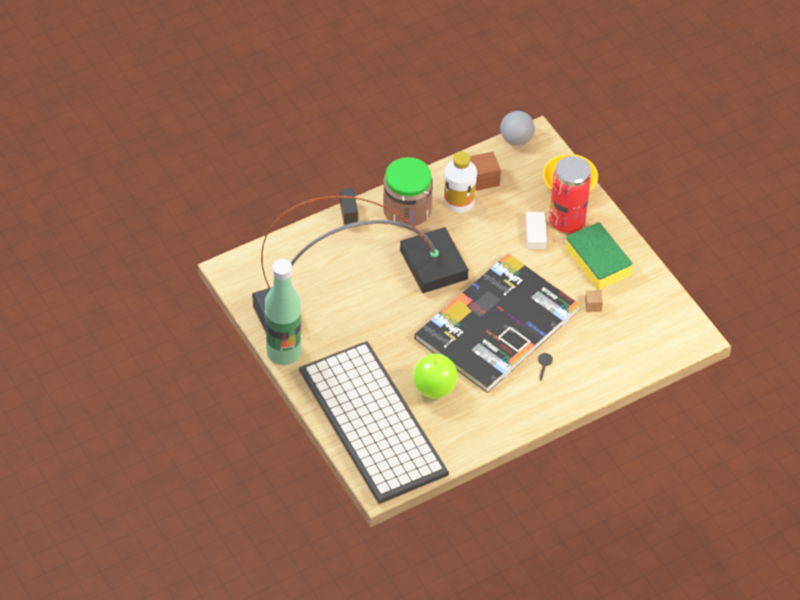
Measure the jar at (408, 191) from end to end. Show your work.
True span ≈ 10.9 cm
Endpoints: (408, 158), (408, 220)
Span in the image = 220 − 158 = 62 px
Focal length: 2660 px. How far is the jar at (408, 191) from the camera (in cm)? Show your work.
Depth = focal length × true span / span in the image = 2660 × 10.9 / 62 = 467.6 cm
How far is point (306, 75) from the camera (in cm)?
620.0
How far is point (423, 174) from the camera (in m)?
4.66
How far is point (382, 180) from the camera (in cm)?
600.8
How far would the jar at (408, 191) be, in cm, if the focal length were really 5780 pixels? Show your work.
Depth = focal length × true span / span in the image = 5780 × 10.9 / 62 = 1016.2 cm
